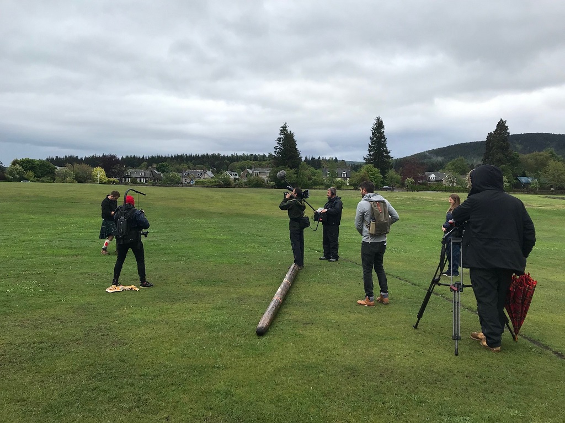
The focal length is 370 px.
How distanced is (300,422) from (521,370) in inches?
128

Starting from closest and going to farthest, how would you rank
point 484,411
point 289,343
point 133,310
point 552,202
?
1. point 484,411
2. point 289,343
3. point 133,310
4. point 552,202

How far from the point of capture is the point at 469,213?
5.73 m

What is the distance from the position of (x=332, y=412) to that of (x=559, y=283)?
9.45 metres

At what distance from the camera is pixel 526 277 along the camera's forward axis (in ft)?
18.9

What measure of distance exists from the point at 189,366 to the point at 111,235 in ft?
36.2

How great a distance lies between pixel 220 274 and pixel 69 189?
46.4 meters

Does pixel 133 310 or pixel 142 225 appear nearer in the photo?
pixel 133 310

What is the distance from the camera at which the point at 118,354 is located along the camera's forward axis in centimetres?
533

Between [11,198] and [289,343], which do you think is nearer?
[289,343]

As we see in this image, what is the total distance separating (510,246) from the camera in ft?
17.9

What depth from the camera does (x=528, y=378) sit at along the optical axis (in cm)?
479

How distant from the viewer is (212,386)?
14.9 feet

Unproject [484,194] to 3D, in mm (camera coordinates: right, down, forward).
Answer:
(3095, -267, 5668)

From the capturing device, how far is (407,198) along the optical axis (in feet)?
187

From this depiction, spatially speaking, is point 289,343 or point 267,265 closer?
point 289,343

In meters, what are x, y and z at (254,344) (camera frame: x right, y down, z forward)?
(-0.44, 2.06, 5.70)

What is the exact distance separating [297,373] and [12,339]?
453 centimetres

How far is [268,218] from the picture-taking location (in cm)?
2998

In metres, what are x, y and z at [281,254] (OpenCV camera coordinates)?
(-0.05, 1.67, 14.24)

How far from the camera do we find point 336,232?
42.4ft

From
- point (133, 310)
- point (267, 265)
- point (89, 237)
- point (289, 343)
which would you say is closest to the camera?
point (289, 343)

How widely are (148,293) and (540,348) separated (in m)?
7.61
